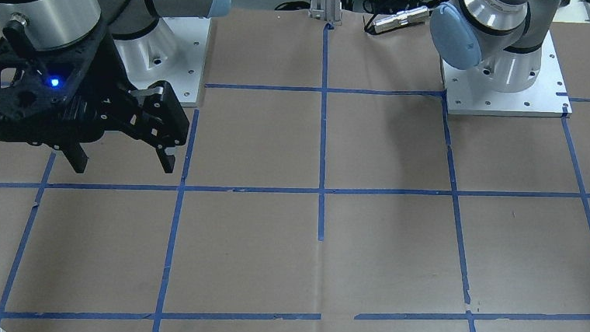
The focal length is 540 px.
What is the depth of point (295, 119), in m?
1.046
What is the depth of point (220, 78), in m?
1.095
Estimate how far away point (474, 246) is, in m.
0.931
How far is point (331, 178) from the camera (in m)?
0.985
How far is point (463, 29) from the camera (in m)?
0.873
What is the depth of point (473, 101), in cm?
108.4
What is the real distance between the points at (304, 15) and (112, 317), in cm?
74.4
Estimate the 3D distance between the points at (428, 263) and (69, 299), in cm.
57.6
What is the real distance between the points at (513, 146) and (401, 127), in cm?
21.8
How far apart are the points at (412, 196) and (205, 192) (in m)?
0.370
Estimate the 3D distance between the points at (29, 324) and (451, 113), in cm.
82.6
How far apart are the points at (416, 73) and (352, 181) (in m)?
0.305
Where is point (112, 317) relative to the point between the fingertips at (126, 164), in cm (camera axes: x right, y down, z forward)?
-13.7, 20.1, 26.6
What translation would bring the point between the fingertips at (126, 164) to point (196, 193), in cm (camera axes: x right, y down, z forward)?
-4.4, 0.1, 38.4
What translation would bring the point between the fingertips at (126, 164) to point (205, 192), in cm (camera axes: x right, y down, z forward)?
-3.0, -0.2, 38.9
